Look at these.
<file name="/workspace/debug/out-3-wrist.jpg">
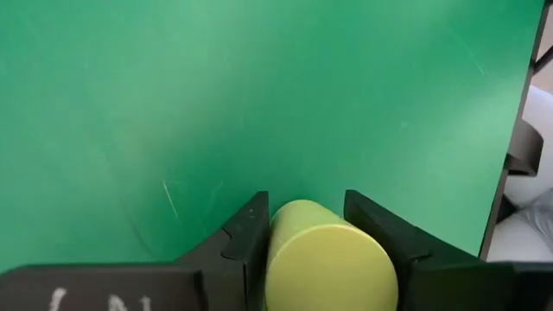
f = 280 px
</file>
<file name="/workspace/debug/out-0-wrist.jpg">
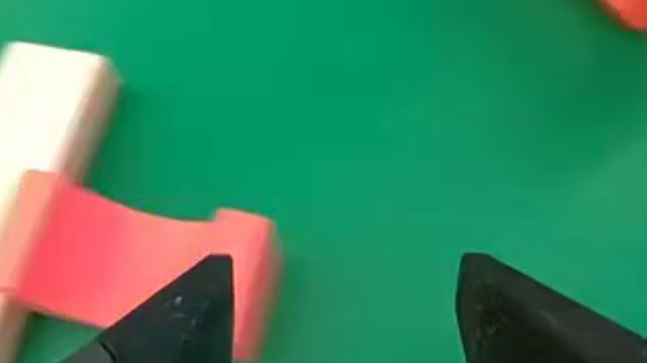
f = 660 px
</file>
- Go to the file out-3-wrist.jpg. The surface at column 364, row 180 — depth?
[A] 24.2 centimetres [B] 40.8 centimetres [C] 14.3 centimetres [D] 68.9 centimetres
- [C] 14.3 centimetres
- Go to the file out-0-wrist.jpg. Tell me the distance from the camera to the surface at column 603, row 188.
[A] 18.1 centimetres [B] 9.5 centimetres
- [A] 18.1 centimetres
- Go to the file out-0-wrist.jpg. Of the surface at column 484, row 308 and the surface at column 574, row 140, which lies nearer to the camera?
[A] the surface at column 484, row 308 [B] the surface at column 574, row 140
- [A] the surface at column 484, row 308
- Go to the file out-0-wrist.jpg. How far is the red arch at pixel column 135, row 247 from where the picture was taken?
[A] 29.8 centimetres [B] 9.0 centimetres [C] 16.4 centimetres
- [C] 16.4 centimetres
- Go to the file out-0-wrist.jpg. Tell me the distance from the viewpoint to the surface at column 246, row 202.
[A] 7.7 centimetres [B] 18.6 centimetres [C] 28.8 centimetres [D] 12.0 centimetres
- [B] 18.6 centimetres
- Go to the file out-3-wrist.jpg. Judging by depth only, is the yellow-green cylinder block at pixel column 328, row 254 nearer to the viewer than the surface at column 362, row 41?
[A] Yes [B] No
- [A] Yes
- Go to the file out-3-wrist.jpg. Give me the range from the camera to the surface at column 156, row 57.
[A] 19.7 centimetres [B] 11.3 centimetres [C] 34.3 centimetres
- [B] 11.3 centimetres
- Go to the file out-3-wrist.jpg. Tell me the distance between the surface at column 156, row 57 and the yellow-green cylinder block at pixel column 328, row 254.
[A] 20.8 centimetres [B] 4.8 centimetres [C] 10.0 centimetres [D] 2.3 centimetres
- [C] 10.0 centimetres
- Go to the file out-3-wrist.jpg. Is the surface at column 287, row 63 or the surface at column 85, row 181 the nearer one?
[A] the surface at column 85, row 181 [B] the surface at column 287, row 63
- [A] the surface at column 85, row 181
